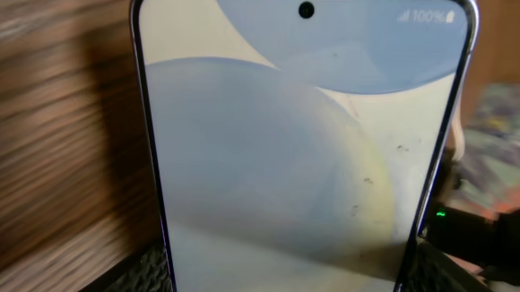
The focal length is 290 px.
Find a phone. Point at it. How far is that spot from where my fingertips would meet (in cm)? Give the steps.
Where the fingertips would meet: at (272, 253), depth ≈ 9.5 cm
Phone: at (301, 79), depth ≈ 7.0 cm
Ahead = object depth − fingertip depth = 7.0 − 9.5 = -2.5 cm
Right of the fingertips ≈ 0.7 cm
Down from the fingertips ≈ -5.1 cm
Distance = √(ahead² + right² + down²) = √((-2.5)² + 0.7² + (-5.1)²) = 5.7 cm
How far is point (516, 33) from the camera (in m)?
0.66
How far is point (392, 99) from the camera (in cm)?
7.0
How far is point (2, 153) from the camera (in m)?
0.08
